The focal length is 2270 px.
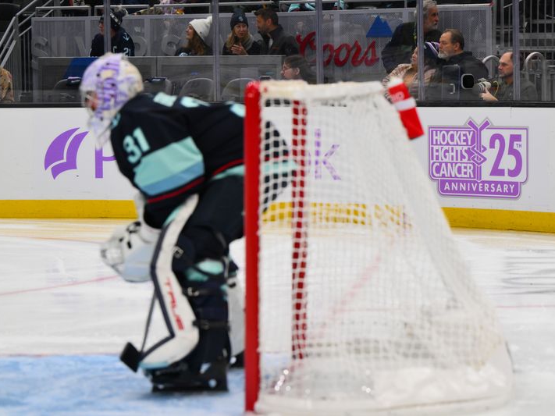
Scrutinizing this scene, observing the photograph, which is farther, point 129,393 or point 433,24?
point 433,24

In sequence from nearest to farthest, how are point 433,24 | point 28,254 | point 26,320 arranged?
point 26,320
point 28,254
point 433,24

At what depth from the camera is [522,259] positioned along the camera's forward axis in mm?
13609

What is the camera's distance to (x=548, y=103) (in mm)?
15880

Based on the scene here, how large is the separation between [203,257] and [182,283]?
5.7 inches

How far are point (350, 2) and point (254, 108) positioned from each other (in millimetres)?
11443

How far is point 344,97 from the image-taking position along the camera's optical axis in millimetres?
6784

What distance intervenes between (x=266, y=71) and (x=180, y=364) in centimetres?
1132

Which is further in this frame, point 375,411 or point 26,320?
point 26,320

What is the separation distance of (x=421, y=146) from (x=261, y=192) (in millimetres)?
10106

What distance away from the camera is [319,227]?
7.44 m

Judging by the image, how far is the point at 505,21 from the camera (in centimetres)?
1638

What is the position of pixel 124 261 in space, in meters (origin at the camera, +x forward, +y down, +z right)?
(7.16, 0.17, -0.48)

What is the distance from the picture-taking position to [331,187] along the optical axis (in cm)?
738

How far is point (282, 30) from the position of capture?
18.2 m

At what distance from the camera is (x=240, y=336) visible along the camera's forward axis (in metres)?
7.64

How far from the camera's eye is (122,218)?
1845 centimetres

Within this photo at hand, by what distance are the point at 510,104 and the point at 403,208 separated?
897 cm

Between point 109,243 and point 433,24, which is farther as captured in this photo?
point 433,24

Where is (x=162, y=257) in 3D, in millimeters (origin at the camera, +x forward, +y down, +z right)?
(6858, 151, -346)

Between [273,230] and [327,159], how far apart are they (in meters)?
0.39

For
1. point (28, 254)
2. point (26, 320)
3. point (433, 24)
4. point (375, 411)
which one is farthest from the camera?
point (433, 24)

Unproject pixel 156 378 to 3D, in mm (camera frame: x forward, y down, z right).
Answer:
(7194, 538, -382)
